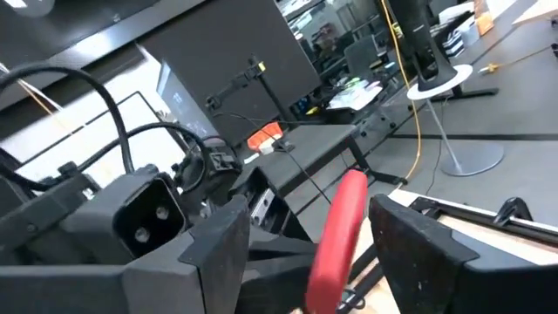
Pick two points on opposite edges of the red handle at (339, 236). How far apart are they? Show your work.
Physical size ≈ 1.4 cm
Opposite edges: (322, 232), (357, 241)
Size in the image = √((357 − 322)² + (241 − 232)²) = 36 px
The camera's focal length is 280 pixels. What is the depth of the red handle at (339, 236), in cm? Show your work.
Depth = focal length × physical size ÷ size in the image = 280 × 1.4 ÷ 36 = 10.9 cm
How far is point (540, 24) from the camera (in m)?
3.239
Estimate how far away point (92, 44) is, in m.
2.370
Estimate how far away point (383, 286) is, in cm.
60.4
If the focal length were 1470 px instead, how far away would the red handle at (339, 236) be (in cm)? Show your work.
Depth = focal length × physical size ÷ size in the image = 1470 × 1.4 ÷ 36 = 57.2 cm
